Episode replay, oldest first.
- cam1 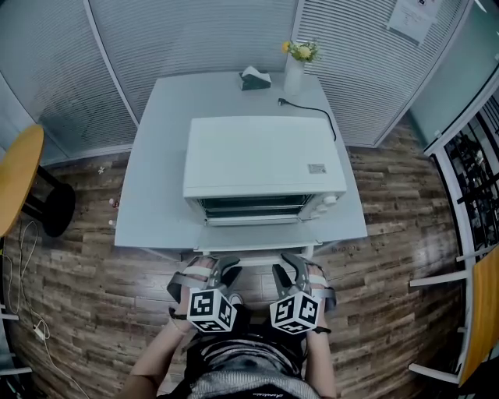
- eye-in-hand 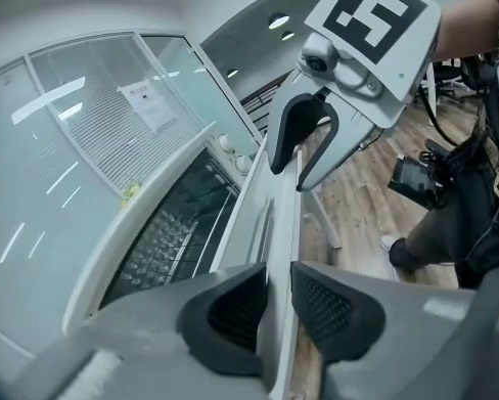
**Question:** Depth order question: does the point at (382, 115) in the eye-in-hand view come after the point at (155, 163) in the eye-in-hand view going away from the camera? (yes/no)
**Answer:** no

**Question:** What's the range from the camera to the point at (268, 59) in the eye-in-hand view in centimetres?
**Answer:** about 321.0cm

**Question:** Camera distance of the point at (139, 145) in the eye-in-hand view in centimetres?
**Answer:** about 99.8cm

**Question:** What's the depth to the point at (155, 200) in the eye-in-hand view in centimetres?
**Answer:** about 19.9cm

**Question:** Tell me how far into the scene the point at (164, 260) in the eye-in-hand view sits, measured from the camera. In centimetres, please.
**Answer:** about 39.9cm

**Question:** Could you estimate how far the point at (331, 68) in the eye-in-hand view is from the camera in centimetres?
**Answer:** about 8.0cm

